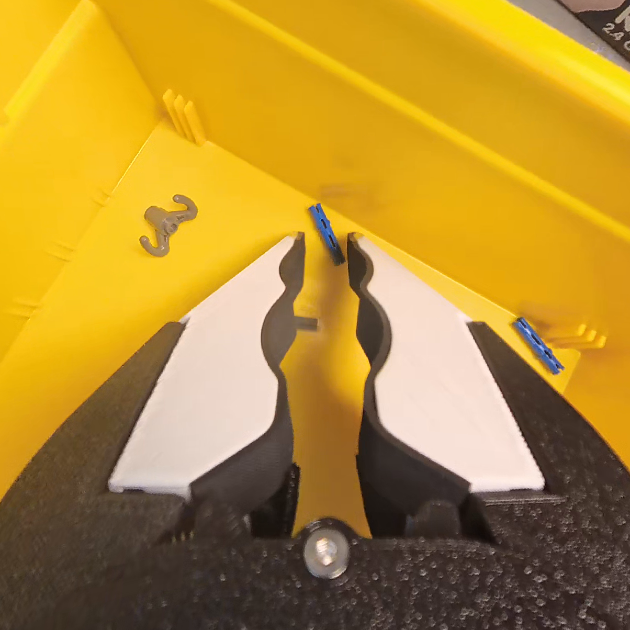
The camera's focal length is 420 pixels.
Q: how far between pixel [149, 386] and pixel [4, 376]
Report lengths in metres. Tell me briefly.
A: In the real scene, pixel [149, 386] and pixel [4, 376] are separated by 0.103 m, point to point.
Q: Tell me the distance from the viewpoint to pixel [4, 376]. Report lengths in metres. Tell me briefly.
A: In camera coordinates, pixel [4, 376] has a depth of 0.151 m.
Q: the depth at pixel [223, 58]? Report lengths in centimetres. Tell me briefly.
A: Pixel [223, 58] has a depth from the camera of 9.7 cm.
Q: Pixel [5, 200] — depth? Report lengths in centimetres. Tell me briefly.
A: The estimated depth of pixel [5, 200] from the camera is 11.8 cm.
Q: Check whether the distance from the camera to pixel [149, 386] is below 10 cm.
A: yes
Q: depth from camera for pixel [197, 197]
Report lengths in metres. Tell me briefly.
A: Pixel [197, 197] sits 0.154 m from the camera.
